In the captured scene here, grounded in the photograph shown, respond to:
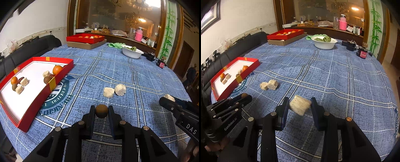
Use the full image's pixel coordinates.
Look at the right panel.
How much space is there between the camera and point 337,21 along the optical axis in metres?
0.548

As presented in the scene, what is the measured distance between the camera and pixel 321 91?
7.27 inches

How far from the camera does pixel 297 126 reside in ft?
0.420

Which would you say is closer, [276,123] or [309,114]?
[276,123]

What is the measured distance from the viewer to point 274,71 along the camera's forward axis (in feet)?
0.843

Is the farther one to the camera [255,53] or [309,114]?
[255,53]

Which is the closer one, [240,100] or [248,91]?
[240,100]

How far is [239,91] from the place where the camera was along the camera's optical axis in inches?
8.28

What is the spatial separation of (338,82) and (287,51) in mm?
297

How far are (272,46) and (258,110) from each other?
46.7cm

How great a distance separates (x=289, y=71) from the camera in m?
0.251

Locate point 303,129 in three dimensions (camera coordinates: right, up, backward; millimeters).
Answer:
(8, -91, -123)

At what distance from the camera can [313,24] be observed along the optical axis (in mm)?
825

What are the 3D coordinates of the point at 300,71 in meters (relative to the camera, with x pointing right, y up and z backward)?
(0.004, 0.030, -0.248)

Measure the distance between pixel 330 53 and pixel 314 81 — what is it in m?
0.211

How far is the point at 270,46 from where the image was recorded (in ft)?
1.646

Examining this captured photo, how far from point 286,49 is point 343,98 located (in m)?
0.369

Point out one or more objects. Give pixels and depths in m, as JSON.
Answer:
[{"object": "pale cream block", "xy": [300, 106], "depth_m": 0.101}]
